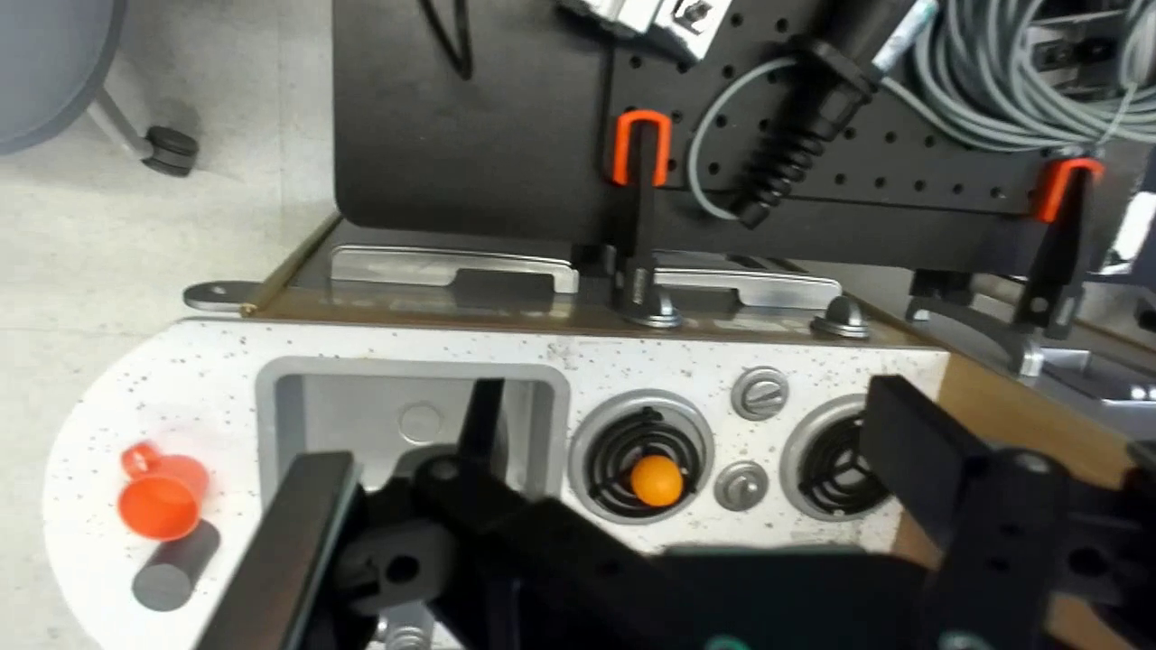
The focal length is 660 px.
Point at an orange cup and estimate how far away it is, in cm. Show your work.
Position in the image: (163, 495)
Endpoints: (148, 537), (168, 455)
Apparent span = sqrt((168 - 148)^2 + (537 - 455)^2) = 84 px
True span ≈ 6.2 cm
Depth = focal length * true span / apparent span = 660 * 6.2 / 84 = 48.7 cm
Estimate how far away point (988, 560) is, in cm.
8.5
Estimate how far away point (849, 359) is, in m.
0.59
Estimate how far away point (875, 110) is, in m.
0.36
